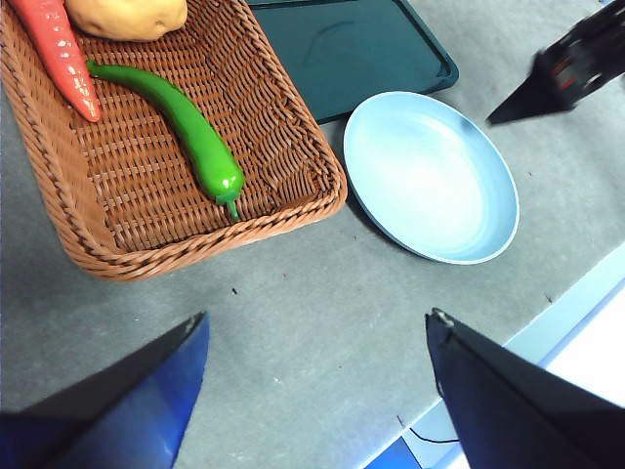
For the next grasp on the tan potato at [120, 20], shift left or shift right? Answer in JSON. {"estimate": "left"}
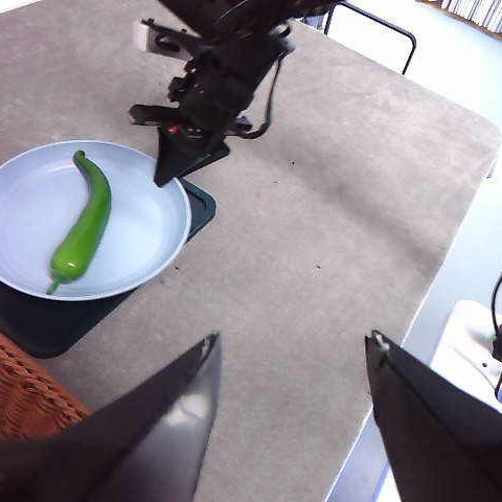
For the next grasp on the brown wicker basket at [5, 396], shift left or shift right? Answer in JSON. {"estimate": "left"}
